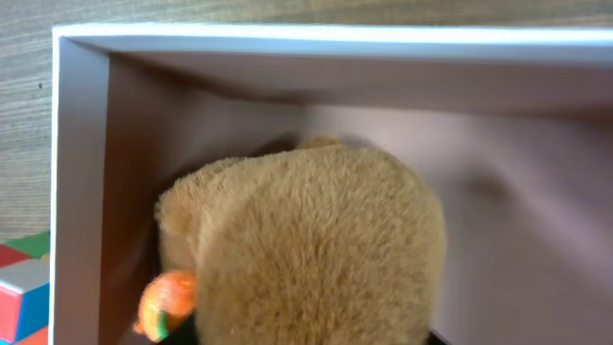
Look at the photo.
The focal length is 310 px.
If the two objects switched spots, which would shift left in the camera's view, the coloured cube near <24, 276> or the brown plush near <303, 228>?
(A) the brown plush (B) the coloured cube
A
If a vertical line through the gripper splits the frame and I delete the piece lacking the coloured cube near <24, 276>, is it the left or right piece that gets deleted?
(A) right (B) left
A
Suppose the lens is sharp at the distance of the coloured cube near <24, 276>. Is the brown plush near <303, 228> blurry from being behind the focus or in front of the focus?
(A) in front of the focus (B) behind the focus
A
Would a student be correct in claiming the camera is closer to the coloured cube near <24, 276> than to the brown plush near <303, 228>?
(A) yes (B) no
B
